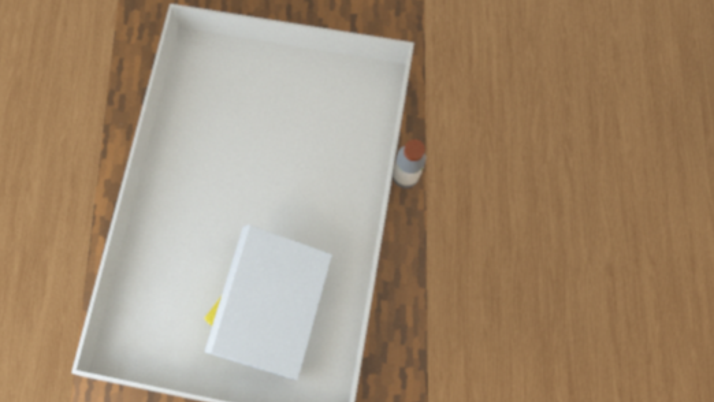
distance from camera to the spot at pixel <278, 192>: 4.4 ft
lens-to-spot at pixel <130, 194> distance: 4.3 ft
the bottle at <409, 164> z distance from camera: 4.1 ft
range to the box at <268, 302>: 4.0 ft
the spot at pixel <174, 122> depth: 4.5 ft
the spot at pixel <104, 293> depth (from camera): 4.1 ft
